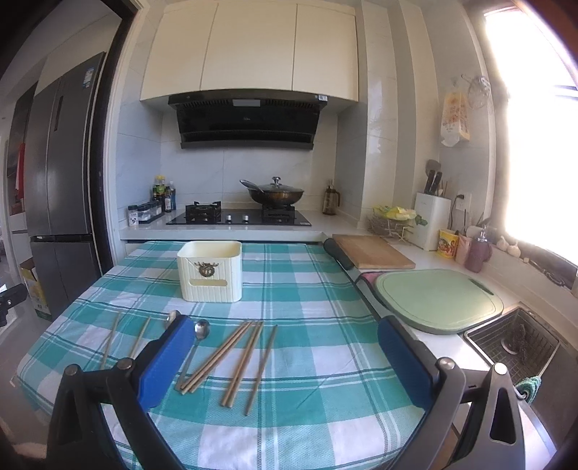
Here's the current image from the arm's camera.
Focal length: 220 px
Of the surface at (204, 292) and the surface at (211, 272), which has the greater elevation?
the surface at (211, 272)
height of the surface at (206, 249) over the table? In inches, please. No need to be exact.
4 in
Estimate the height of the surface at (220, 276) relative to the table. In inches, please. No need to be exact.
3 in
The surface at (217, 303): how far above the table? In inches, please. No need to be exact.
0 in
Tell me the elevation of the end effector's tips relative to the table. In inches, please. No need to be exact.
9 in
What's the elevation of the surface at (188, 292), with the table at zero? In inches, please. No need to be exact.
1 in
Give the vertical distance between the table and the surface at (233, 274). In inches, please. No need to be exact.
3 in
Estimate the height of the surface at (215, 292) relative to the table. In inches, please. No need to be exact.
1 in
